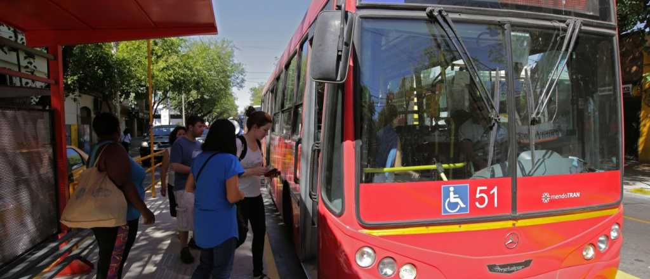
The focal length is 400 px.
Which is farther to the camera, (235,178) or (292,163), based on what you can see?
(292,163)

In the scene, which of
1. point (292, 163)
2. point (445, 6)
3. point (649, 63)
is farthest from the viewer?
point (649, 63)

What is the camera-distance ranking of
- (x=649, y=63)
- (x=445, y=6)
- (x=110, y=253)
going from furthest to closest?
(x=649, y=63)
(x=110, y=253)
(x=445, y=6)

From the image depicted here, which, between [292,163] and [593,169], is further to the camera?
[292,163]

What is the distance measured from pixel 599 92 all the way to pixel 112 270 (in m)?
4.18

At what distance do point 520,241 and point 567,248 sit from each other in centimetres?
41

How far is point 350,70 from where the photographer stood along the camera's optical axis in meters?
2.72

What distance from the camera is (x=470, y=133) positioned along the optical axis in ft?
9.30

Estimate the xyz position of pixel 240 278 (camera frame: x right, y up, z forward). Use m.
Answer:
(-0.92, -1.53, 4.39)

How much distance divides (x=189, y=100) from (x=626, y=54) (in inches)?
1588

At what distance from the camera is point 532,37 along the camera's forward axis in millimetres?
2914

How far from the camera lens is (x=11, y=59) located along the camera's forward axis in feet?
14.7

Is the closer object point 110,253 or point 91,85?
point 110,253

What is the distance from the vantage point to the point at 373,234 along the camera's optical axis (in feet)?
8.69

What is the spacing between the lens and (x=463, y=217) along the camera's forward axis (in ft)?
8.98

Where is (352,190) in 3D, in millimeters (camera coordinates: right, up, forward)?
(186, -344, 2699)

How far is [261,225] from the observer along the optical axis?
417 centimetres

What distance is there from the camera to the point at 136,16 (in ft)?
16.5

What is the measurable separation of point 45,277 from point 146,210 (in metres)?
2.01

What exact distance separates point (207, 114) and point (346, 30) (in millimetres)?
58573

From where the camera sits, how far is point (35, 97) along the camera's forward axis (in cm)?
505

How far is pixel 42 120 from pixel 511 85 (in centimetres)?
527

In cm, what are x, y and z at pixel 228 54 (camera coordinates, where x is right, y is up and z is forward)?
(-1178, 1046, 4909)
